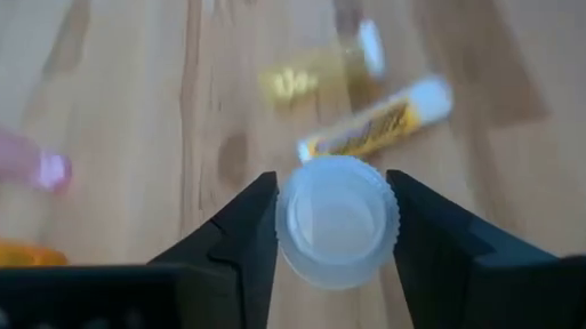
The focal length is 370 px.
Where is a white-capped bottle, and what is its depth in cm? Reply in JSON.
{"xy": [338, 221], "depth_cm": 8.9}
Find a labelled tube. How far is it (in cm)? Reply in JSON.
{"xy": [376, 123], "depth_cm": 16.8}
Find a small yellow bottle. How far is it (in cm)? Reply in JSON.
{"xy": [308, 80], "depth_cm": 20.2}
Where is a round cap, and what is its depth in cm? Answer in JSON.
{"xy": [290, 217], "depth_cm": 9.0}
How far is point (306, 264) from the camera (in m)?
0.09
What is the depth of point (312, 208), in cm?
9.0
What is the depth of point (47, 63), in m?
0.27
